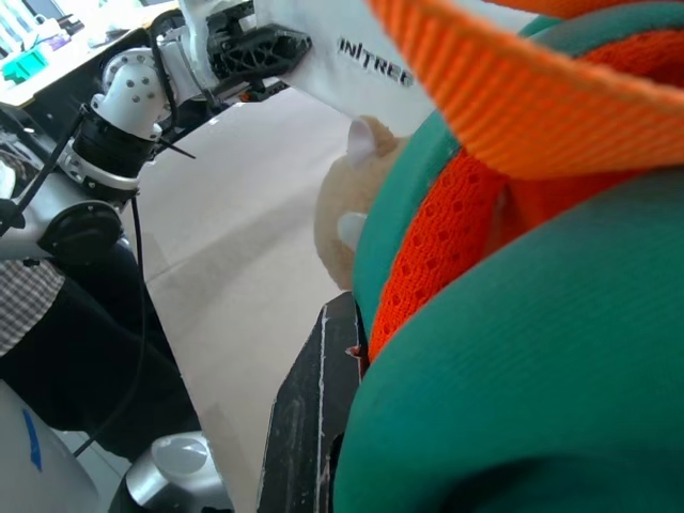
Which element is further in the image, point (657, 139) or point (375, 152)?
point (375, 152)

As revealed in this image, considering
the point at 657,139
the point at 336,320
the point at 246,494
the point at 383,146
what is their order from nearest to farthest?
the point at 657,139
the point at 336,320
the point at 383,146
the point at 246,494

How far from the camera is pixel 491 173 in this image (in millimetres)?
63

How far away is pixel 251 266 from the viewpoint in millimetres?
447

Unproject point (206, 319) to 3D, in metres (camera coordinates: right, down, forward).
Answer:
(-0.128, 0.062, 0.417)

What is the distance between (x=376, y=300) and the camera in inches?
2.99

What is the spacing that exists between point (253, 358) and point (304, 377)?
0.315 metres

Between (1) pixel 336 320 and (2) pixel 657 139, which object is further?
(1) pixel 336 320

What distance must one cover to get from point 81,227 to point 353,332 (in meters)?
0.352

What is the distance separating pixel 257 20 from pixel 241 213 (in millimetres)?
273

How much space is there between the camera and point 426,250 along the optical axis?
0.065m

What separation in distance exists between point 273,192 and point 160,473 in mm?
334

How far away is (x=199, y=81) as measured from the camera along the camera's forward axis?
326 mm

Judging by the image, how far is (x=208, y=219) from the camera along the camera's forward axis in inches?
21.33

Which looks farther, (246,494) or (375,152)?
(246,494)

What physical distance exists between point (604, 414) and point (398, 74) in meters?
0.203

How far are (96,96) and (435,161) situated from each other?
0.365 metres

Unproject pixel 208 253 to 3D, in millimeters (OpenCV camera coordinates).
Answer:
(-148, -2, 490)

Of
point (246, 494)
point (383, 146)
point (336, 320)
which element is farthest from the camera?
point (246, 494)

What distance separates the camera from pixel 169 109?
0.359 m

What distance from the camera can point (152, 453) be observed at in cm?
44.5

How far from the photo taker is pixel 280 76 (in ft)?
0.958

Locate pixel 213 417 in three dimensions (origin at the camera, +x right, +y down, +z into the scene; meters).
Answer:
(-0.100, 0.132, 0.341)
